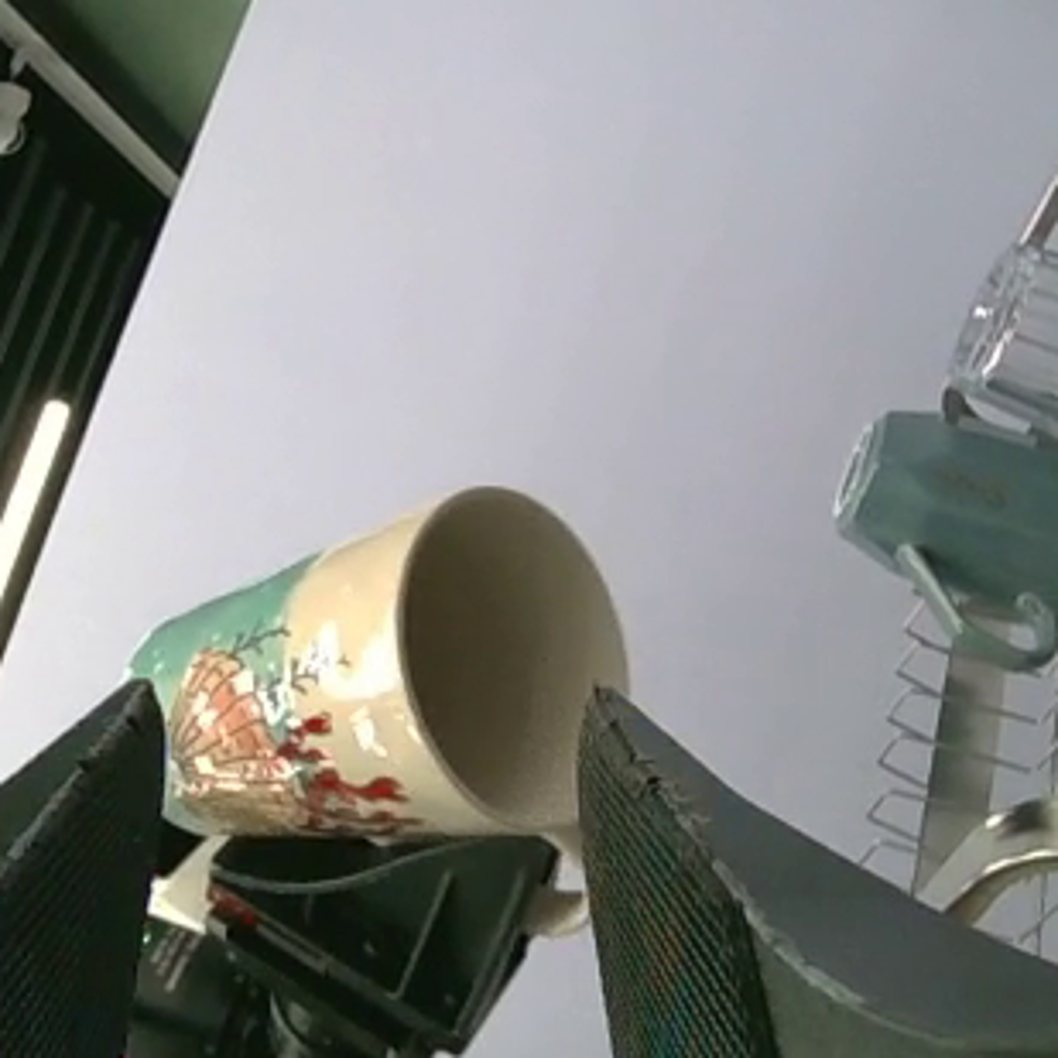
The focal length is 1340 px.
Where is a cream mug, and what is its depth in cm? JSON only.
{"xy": [395, 686], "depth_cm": 32.2}
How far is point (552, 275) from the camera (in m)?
0.887
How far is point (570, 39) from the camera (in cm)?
89.5
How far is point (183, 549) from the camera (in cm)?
91.5
